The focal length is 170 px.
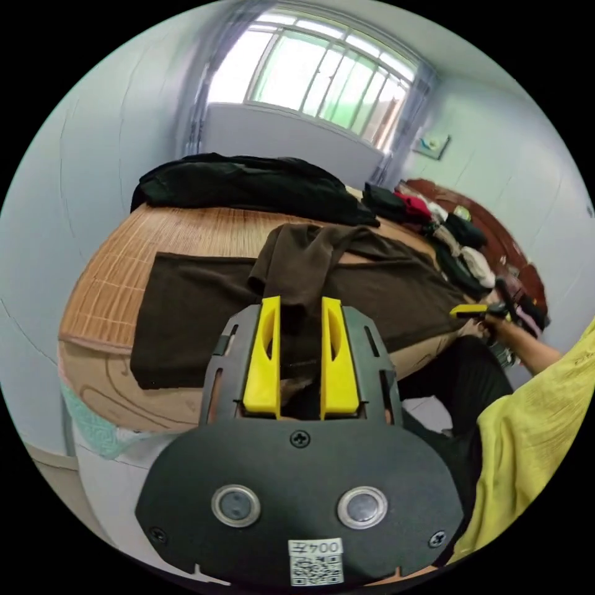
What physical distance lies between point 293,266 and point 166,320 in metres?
0.316

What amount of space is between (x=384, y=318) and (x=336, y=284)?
0.520 ft

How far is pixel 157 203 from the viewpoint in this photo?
0.433 metres

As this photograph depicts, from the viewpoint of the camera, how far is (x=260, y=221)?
60.8 cm

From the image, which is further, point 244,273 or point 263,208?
point 263,208

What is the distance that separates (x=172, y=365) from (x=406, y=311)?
1.942ft

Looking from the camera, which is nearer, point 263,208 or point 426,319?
point 426,319

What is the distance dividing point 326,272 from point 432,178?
311.2cm

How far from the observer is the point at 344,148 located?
202.6 centimetres

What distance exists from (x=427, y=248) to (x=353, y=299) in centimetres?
140.1

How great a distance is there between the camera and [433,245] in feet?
4.653

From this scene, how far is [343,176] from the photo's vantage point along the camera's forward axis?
7.876 ft

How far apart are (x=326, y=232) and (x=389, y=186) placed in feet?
10.495

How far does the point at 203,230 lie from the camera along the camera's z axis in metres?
0.471

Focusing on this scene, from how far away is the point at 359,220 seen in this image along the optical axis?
3.003 feet

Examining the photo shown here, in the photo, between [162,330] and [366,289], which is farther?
[366,289]

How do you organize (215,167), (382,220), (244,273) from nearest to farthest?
1. (244,273)
2. (215,167)
3. (382,220)

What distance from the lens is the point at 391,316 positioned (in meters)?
0.444

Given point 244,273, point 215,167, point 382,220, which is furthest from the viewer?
point 382,220

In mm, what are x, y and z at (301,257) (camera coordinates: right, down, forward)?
(8, -128, 486)

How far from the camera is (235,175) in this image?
56.5 cm

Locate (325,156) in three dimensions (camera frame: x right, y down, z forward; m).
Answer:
(0.402, -2.228, 2.094)

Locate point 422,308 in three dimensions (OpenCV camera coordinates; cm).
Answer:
(43.0, 2.0, 51.9)
